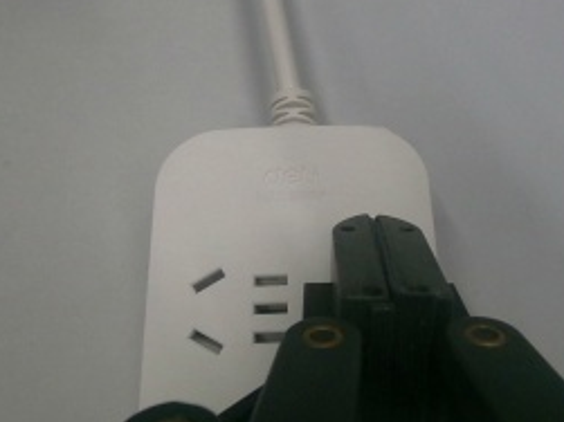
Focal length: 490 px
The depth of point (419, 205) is 12 cm.
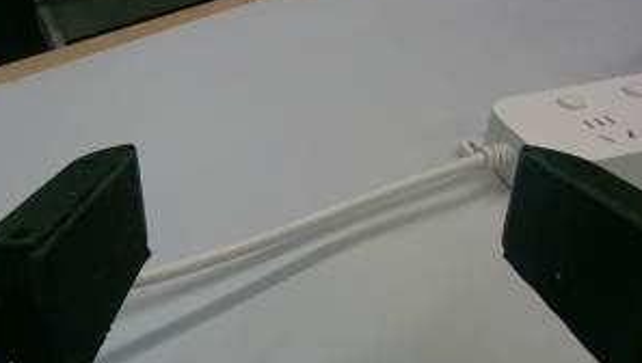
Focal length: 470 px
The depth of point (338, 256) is 23 cm.
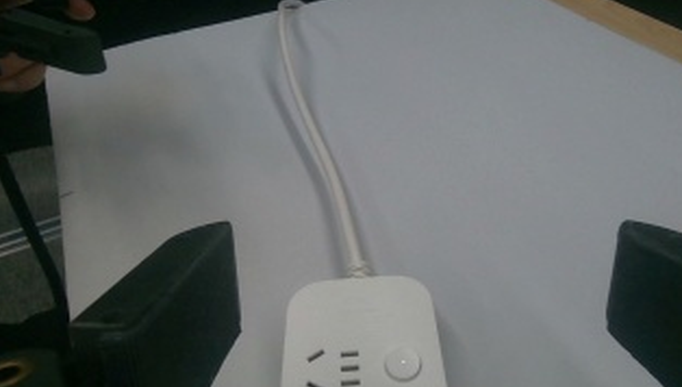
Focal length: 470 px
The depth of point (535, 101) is 38 cm.
